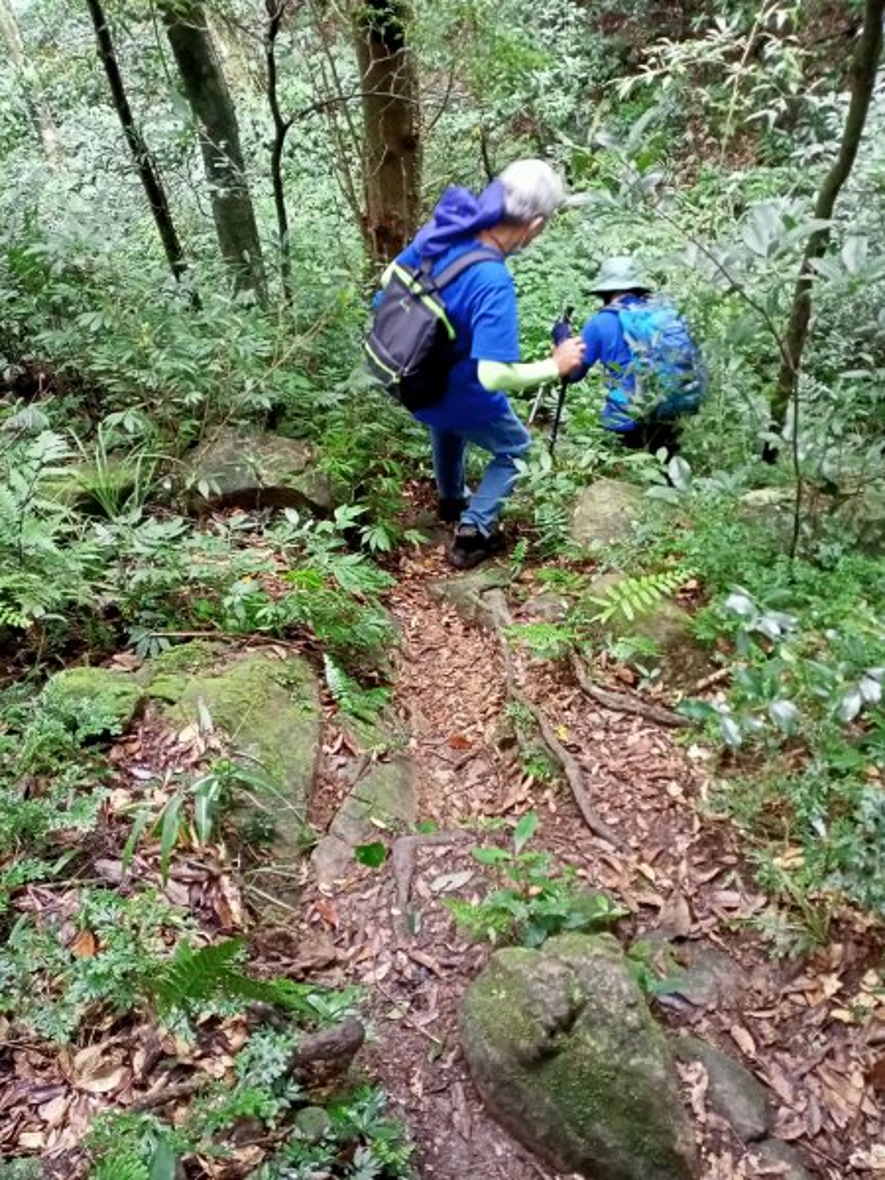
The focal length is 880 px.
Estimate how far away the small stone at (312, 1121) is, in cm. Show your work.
Edges: (294, 1124), (330, 1124)
True size ≈ 9.1 cm
Size in the image = 330 - 294 = 36 px
Depth = focal length × true size / size in the image = 880 × 9.1 / 36 = 222.4 cm
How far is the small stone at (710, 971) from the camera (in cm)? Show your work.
Edges: (679, 974), (743, 974)
True size ≈ 22.0 cm
Size in the image = 743 - 679 = 64 px
Depth = focal length × true size / size in the image = 880 × 22.0 / 64 = 302.5 cm
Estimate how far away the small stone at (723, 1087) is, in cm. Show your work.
Edges: (679, 1037), (766, 1138)
True size ≈ 40.9 cm
Size in the image = √((766 - 679)² + (1138 - 1037)²) = 133 px
Depth = focal length × true size / size in the image = 880 × 40.9 / 133 = 270.6 cm
